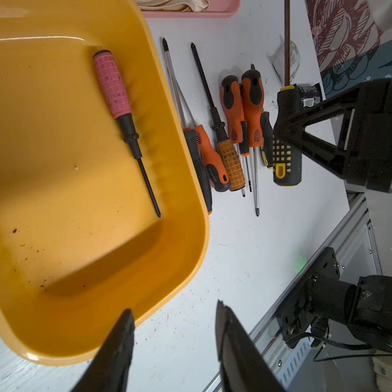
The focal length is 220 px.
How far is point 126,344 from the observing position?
0.248 ft

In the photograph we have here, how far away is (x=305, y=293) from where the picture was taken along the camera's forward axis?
0.41m

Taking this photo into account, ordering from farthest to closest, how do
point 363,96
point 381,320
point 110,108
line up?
1. point 381,320
2. point 110,108
3. point 363,96

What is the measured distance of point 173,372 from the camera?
0.26 meters

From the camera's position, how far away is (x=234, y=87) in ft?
0.96

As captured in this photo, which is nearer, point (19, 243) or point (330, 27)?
point (19, 243)

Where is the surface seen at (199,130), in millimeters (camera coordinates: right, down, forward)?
(3, -74, 268)

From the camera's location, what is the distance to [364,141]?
5.81 inches

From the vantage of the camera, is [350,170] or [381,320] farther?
[381,320]

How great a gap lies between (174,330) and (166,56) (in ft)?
0.99

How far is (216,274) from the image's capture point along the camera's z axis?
299 millimetres

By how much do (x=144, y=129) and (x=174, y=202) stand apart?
75 millimetres

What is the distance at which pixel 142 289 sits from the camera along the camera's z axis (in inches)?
7.55

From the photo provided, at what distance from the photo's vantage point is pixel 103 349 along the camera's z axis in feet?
0.22

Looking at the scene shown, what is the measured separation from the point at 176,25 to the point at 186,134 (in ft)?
0.43

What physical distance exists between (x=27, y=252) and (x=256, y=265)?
0.973ft

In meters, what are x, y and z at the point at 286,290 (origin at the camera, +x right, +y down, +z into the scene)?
(0.151, 0.152, 0.395)
